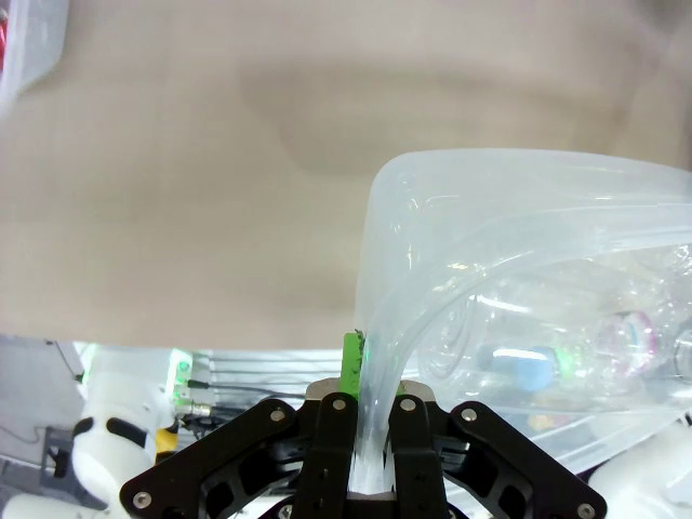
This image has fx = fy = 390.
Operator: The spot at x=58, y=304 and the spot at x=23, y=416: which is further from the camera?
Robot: The spot at x=23, y=416.
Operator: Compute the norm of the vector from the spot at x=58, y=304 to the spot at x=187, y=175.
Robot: 21.5 cm.
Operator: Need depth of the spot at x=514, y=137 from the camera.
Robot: 31.7 cm.
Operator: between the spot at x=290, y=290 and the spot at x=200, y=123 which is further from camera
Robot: The spot at x=290, y=290.
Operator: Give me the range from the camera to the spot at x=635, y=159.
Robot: 34.6 cm.
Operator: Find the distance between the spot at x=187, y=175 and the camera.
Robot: 29.2 cm.
